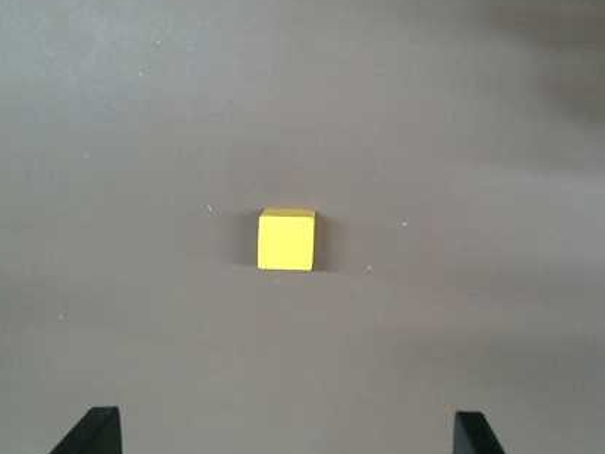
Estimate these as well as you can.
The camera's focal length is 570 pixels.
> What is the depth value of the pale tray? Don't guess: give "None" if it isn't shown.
None
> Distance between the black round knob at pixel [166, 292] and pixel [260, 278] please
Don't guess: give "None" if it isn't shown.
None
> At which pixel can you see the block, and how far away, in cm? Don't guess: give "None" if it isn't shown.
[286, 240], 50.5 cm
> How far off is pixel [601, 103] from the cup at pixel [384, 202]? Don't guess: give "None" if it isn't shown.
None
